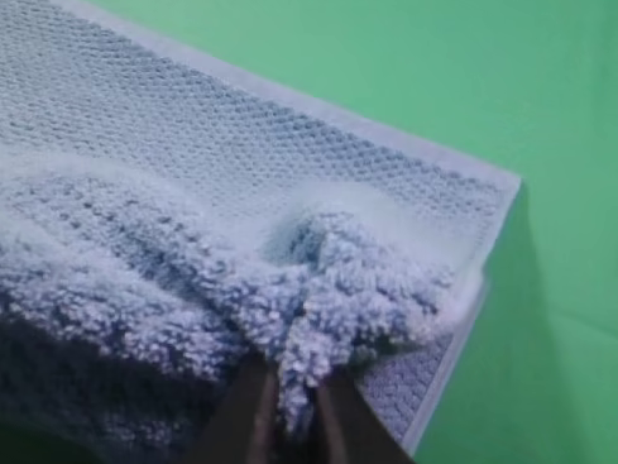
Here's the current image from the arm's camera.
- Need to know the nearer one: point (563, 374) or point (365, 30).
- point (563, 374)
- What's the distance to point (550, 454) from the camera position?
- 40.9 cm
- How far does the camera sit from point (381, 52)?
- 50.1 cm
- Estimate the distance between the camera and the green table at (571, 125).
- 48.5 cm
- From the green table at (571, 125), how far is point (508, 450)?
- 20.4 cm
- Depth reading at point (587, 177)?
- 47.2 cm
